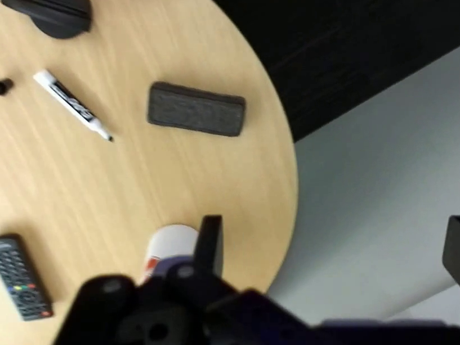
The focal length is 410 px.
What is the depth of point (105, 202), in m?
0.618
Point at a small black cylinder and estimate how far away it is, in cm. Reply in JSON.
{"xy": [1, 87], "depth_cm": 50.7}
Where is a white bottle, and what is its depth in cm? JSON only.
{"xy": [172, 240], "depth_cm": 60.9}
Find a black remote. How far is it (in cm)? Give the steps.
Location: (19, 278)
Edge pixels: (4, 285), (35, 271)
Size in pixels = sqrt((35 - 4)^2 + (285 - 271)^2) = 34 px
Real size ≈ 5.1 cm
Distance = focal length * real size / size in pixels = 410 * 5.1 / 34 = 61.5 cm
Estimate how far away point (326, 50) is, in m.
1.351
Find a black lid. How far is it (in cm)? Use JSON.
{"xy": [63, 16], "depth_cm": 44.6}
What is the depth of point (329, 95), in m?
1.415
